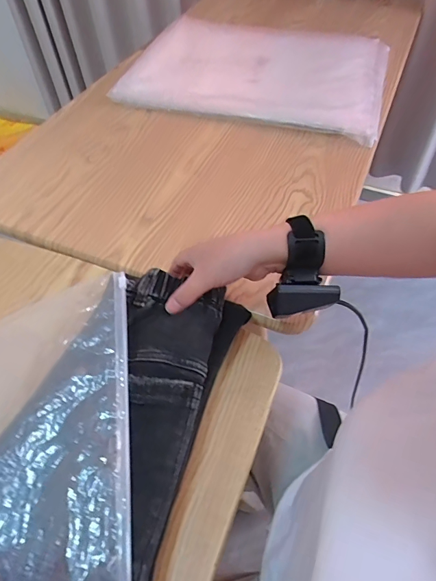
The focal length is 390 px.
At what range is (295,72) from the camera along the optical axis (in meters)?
0.85

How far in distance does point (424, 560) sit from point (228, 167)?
555 mm

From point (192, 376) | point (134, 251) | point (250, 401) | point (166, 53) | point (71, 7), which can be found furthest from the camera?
point (71, 7)

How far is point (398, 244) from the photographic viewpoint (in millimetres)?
384

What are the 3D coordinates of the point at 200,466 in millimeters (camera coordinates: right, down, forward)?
(-17, 171, 378)

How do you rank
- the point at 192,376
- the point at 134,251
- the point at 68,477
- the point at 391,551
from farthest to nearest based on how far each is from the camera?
the point at 134,251
the point at 192,376
the point at 68,477
the point at 391,551

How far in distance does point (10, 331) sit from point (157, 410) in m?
0.22

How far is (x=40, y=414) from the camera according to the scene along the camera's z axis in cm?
34.7

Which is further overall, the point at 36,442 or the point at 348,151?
the point at 348,151

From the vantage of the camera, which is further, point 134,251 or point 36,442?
point 134,251

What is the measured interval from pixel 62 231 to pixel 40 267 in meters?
0.06

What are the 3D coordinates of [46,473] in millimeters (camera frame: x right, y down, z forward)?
(-143, 153, 324)

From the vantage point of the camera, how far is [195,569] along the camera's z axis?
33.4cm

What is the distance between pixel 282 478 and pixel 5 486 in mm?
386

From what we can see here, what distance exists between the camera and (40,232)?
0.56 metres

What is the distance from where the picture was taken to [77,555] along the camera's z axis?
0.956 feet

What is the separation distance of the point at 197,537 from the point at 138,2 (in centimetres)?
151.4

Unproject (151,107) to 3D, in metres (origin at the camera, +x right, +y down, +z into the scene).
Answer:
(-0.130, -0.359, 0.761)

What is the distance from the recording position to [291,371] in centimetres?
128.4

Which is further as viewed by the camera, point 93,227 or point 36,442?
point 93,227

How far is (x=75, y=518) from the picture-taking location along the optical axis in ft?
1.00

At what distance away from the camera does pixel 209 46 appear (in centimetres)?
85.6

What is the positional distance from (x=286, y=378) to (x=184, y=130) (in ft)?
2.86
